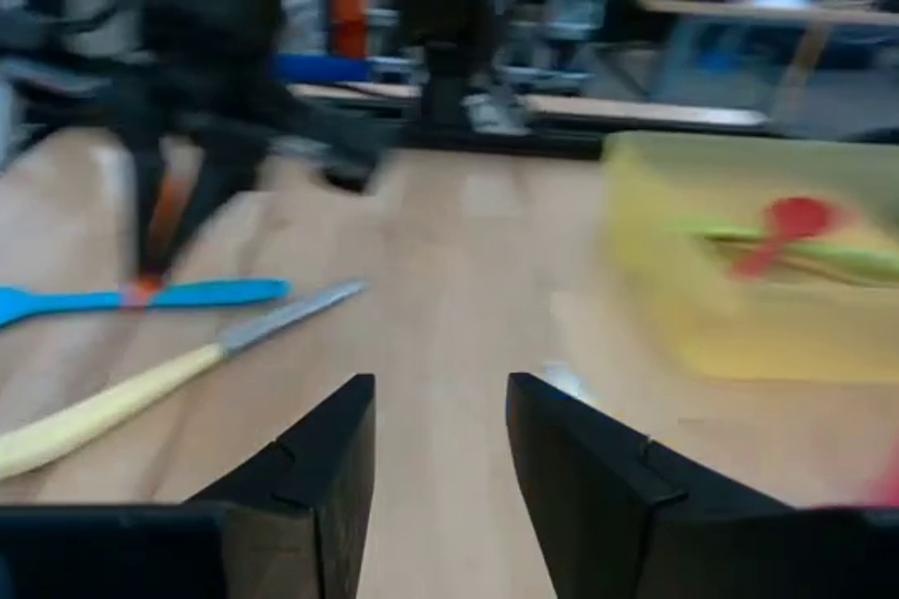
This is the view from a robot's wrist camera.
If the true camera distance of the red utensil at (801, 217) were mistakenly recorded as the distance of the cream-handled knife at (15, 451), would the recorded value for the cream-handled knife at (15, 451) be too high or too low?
too high
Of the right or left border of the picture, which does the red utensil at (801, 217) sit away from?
left
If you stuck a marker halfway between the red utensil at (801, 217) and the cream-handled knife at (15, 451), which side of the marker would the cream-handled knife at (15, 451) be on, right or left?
left
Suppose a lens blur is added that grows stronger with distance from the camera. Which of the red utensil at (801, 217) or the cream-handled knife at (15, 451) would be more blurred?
the red utensil
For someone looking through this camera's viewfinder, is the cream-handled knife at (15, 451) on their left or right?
left
